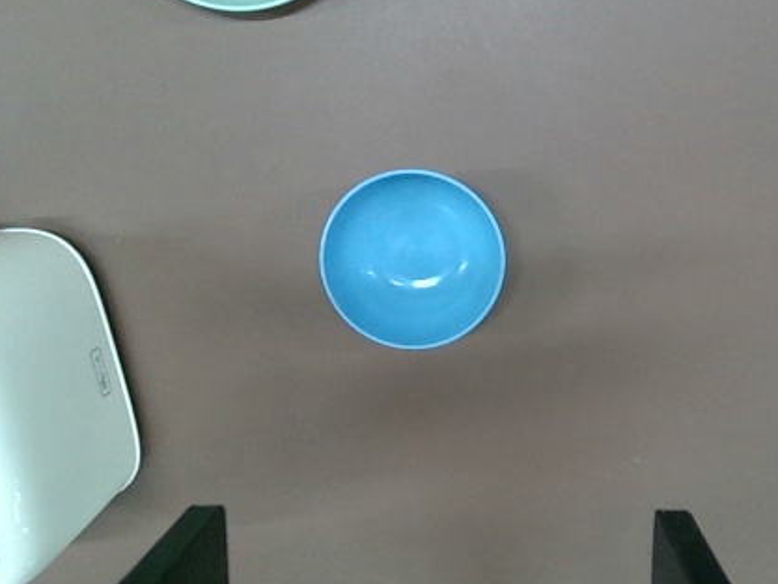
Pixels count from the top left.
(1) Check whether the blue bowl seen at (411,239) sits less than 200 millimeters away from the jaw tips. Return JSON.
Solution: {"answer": false}
